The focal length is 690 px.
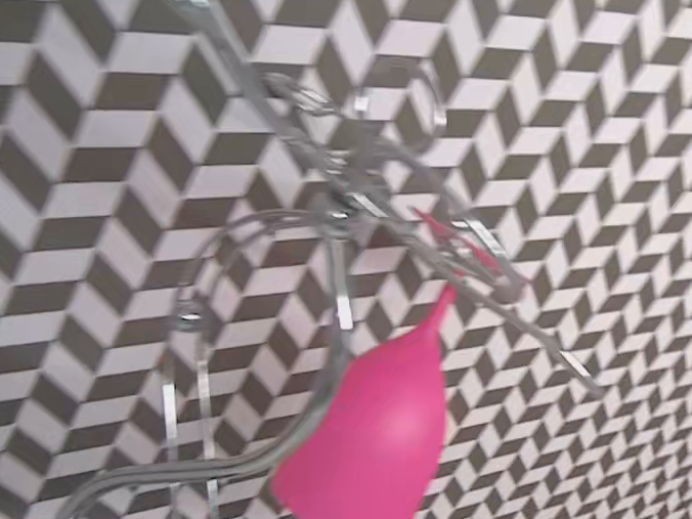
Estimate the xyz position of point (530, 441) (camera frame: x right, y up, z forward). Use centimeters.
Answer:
(15.7, -14.8, 58.9)

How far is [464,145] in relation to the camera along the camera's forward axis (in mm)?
457

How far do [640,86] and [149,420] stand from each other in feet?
1.26

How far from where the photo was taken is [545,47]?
0.44m

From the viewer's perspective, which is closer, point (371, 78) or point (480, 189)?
point (371, 78)

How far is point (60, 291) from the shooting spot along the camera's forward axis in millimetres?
458

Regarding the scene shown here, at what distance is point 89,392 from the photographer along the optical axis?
488 mm

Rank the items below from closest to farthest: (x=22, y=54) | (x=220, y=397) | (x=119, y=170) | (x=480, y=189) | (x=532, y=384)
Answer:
1. (x=22, y=54)
2. (x=119, y=170)
3. (x=480, y=189)
4. (x=220, y=397)
5. (x=532, y=384)

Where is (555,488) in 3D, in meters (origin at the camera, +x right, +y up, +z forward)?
(0.193, -0.203, 0.624)

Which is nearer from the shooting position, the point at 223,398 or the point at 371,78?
the point at 371,78

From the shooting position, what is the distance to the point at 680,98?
1.540 ft

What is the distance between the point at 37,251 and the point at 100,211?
1.47 inches

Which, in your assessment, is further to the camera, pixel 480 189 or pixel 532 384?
pixel 532 384

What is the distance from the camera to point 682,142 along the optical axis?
48.5 cm

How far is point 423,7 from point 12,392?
1.023 feet

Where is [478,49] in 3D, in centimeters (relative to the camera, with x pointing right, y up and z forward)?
(8.0, 11.3, 43.3)

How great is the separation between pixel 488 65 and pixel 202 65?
15.2 cm

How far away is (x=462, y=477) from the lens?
1.938 ft

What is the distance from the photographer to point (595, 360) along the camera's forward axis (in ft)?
1.84

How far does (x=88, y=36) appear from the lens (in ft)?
1.33

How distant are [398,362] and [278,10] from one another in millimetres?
173

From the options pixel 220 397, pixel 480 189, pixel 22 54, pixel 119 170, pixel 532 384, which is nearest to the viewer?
pixel 22 54

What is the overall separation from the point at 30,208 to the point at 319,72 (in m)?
0.16
